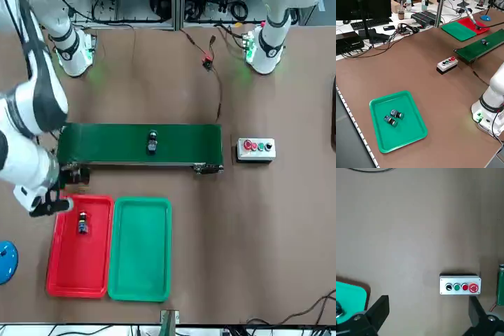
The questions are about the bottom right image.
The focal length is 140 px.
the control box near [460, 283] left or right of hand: right
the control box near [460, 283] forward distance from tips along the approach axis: 39.2 cm
